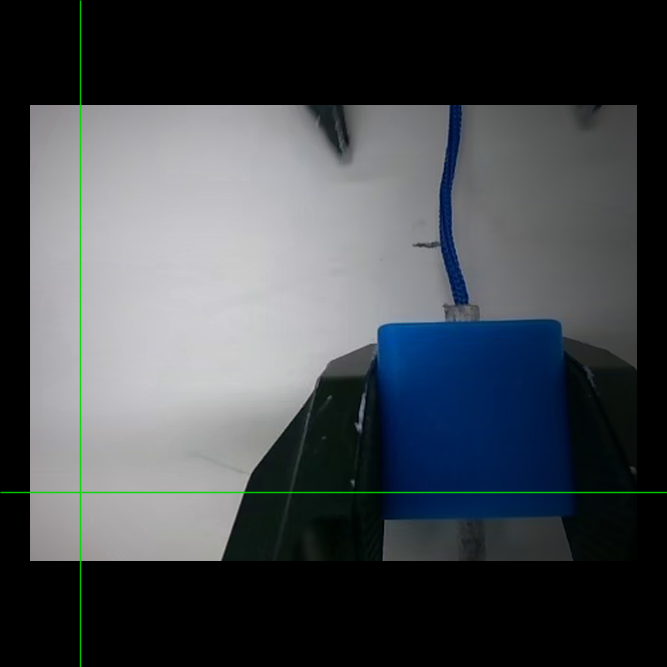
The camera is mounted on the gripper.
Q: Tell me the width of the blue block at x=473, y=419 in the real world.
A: 2.8 cm wide.
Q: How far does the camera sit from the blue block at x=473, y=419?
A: About 7.9 cm.
